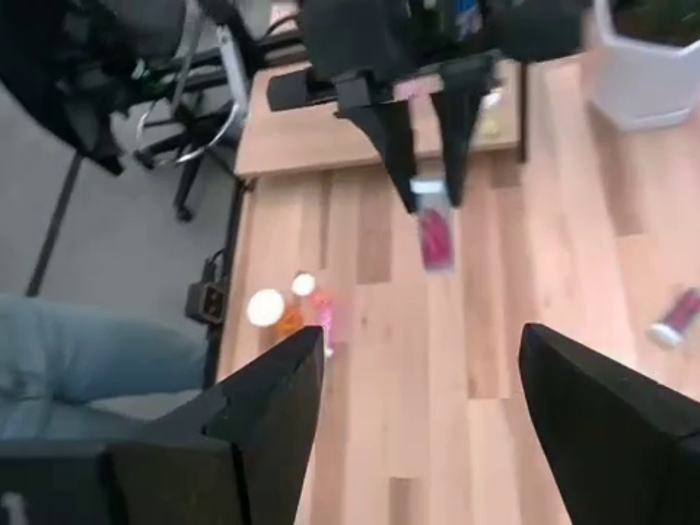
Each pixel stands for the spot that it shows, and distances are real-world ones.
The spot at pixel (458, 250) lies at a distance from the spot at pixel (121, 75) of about 26.6 in.
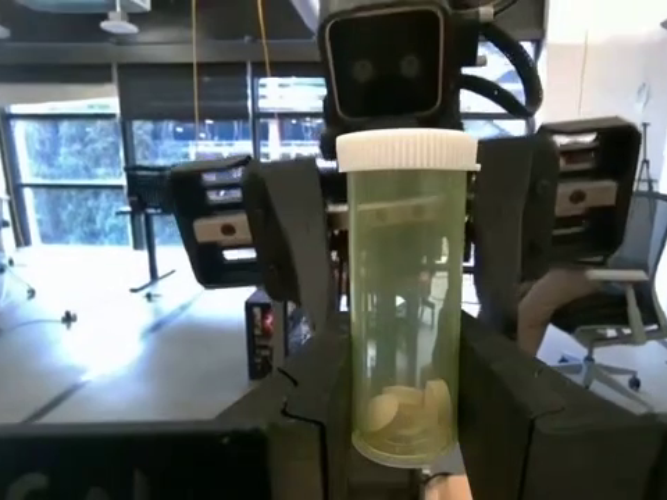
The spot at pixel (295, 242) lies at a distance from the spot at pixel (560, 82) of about 180.8 in.
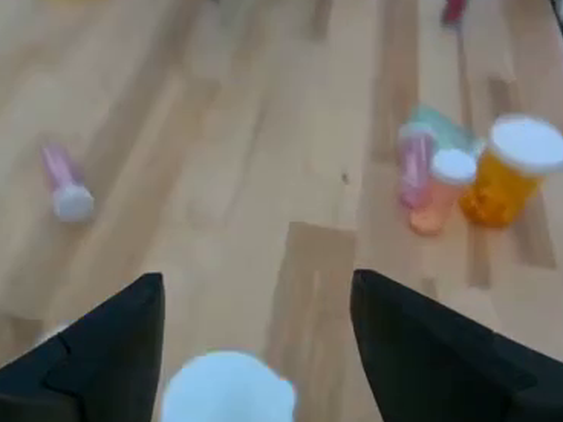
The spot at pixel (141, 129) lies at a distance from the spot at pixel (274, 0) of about 9.6 in.
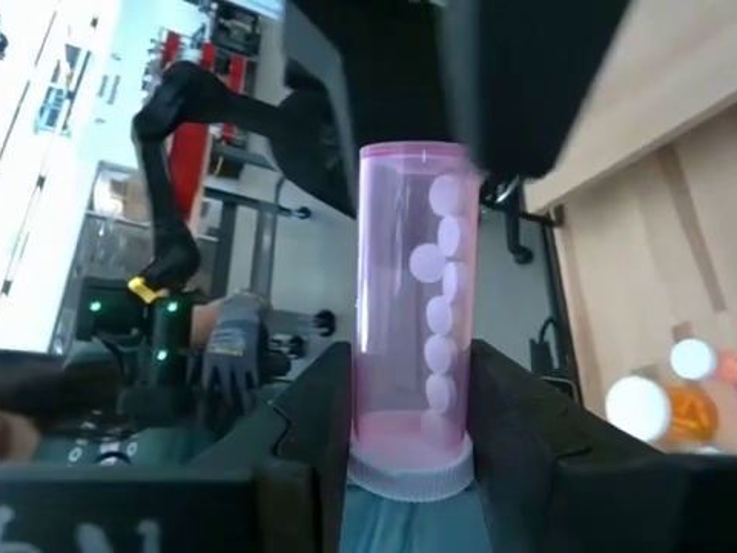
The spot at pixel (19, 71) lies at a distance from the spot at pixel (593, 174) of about 182.9 in.
